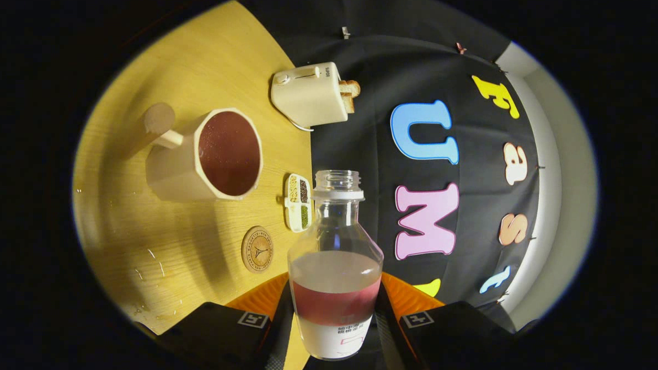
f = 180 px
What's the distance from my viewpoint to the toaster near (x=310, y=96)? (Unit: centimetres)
The camera is 36.4 cm from the toaster near (x=310, y=96).
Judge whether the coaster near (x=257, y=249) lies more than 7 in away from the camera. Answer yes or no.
Yes.
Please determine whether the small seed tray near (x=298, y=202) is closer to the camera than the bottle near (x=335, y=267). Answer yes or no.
No.
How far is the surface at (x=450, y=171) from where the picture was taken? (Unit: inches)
It's 25.2 in away.
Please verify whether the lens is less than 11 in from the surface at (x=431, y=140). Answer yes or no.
No.
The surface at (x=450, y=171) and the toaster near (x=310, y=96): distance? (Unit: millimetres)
It comes to 643 mm.
